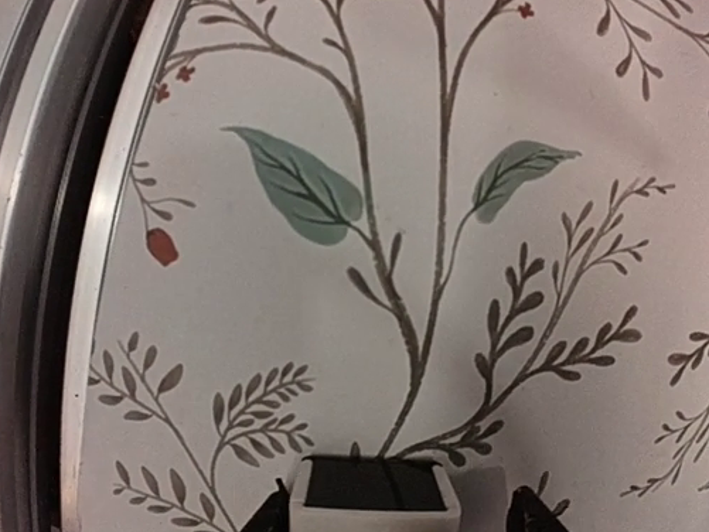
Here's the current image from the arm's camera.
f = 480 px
From where the picture was taken, point column 561, row 418 is about 9.8 cm away.
The camera is separated from point column 623, row 389 by 9.8 cm.
Point column 50, row 382 is at a depth of 10.6 cm.
Point column 157, row 309 has a depth from the camera of 9.8 cm.
Point column 157, row 309 and point column 481, row 128 are 7.9 cm apart.
Point column 262, row 65 is at a depth of 9.8 cm.
